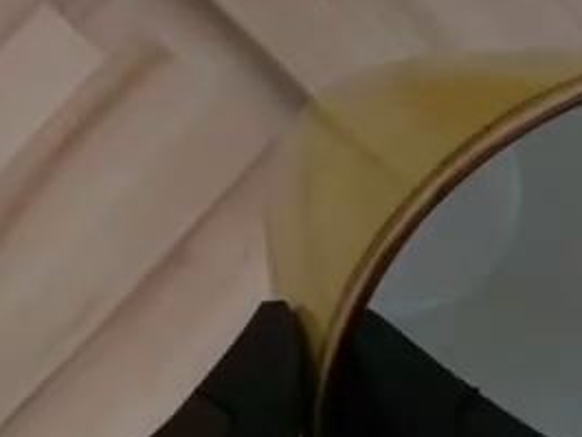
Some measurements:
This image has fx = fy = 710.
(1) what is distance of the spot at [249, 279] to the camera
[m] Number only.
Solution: 0.404
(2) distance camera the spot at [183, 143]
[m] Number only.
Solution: 0.388
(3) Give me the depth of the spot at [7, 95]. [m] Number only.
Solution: 0.366
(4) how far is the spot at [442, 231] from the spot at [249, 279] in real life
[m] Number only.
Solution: 0.248
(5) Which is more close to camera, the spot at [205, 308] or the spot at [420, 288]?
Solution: spot at [420, 288]
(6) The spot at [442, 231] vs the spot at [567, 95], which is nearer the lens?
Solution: spot at [567, 95]
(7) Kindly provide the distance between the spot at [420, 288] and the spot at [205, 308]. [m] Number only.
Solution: 0.247
